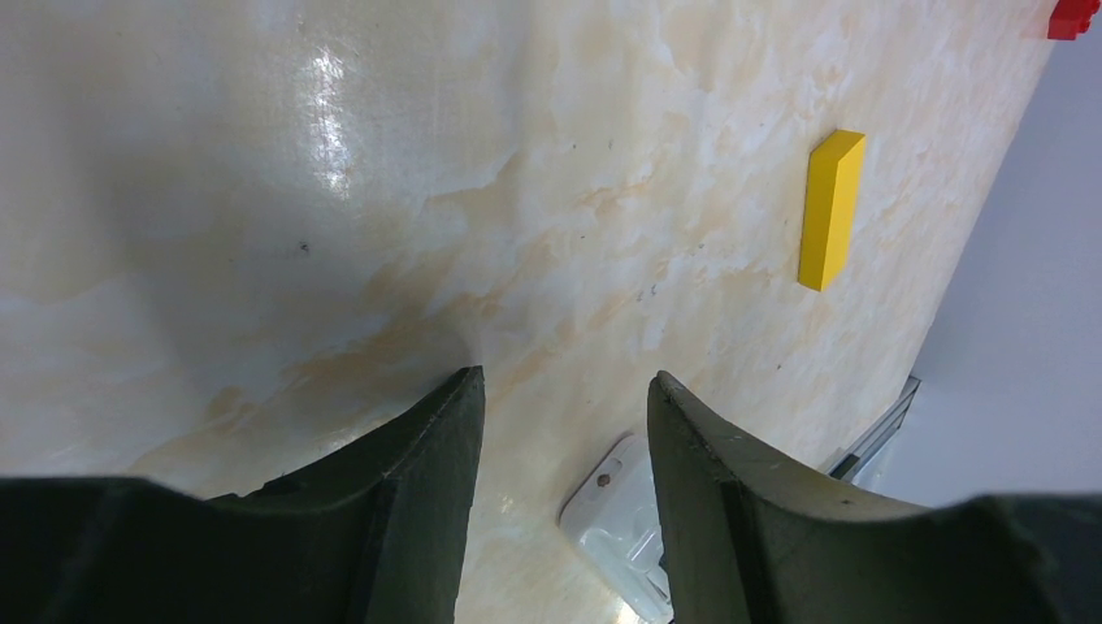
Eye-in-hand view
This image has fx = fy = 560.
which one closer to camera, the remote at (621,520) or the yellow block at (832,208)?
=> The remote
Measure the remote at (621,520) to the yellow block at (832,208), straight line.
=> 165 mm
Figure out the length of the yellow block at (832,208).
=> 78 mm
